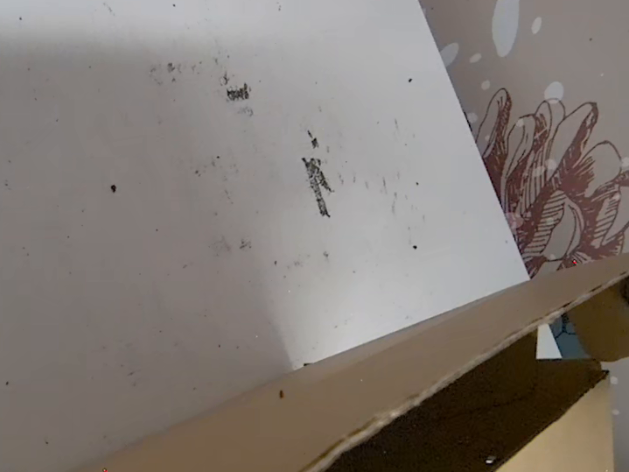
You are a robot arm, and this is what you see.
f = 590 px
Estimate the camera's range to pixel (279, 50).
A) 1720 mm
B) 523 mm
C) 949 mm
B
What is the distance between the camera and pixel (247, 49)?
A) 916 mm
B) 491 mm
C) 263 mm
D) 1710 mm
B
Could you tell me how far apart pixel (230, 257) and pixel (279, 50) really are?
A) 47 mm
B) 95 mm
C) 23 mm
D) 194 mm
D
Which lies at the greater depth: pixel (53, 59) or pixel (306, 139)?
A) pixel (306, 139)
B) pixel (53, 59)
A
